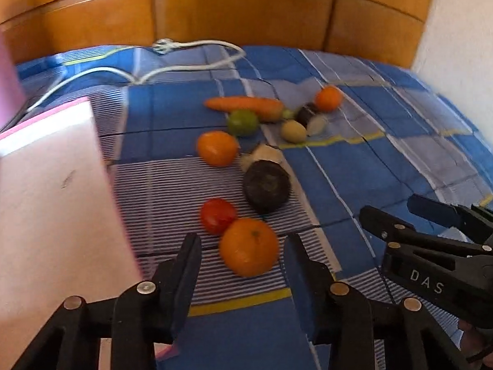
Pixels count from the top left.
### To place the blue checked cloth at pixel (394, 140) at the tangerine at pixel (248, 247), which direction across the image would it travel, left or right?
left

### Relative to where the red tomato at pixel (217, 212) is, is the blue checked cloth at pixel (394, 140) farther from the lens or closer to it?
farther

### Where the blue checked cloth at pixel (394, 140) is the reference, is the red tomato at pixel (217, 212) right or left of it in the photo?
left

### if the fingers only open to 9cm, is the tangerine too wide for them?
no

